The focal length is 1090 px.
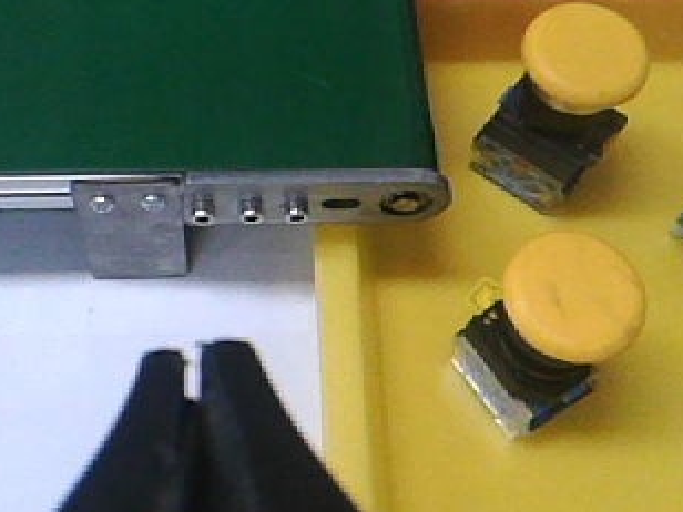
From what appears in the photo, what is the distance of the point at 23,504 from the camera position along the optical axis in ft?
1.14

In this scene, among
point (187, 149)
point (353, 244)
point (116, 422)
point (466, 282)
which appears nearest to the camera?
point (116, 422)

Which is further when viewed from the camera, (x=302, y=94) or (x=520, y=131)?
(x=520, y=131)

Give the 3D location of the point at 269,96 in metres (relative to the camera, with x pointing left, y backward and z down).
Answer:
(0.022, -0.337, -0.049)

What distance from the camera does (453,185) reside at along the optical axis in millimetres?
410

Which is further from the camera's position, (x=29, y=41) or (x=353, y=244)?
(x=353, y=244)

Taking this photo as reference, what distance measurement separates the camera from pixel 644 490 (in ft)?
1.22

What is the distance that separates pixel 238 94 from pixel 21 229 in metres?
0.10

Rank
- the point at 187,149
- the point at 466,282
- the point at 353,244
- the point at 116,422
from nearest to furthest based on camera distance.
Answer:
the point at 116,422 < the point at 187,149 < the point at 353,244 < the point at 466,282

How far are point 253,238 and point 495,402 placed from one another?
0.327 ft

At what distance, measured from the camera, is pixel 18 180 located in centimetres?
31.9

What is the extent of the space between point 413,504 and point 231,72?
0.483 ft

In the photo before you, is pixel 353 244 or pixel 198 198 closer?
pixel 198 198

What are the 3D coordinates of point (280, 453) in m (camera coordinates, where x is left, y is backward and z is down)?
(0.005, -0.092, 0.016)

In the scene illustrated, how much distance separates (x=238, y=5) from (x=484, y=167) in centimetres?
11.4

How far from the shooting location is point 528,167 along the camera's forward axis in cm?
39.1

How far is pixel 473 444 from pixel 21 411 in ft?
0.48

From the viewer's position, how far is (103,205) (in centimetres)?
32.8

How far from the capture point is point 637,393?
1.258 feet

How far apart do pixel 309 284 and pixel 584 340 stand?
0.11 meters

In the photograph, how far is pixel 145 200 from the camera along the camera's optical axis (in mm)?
328

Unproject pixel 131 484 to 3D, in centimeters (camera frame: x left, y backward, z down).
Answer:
(1.6, -8.6, 1.8)

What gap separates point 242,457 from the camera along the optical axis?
0.296 feet
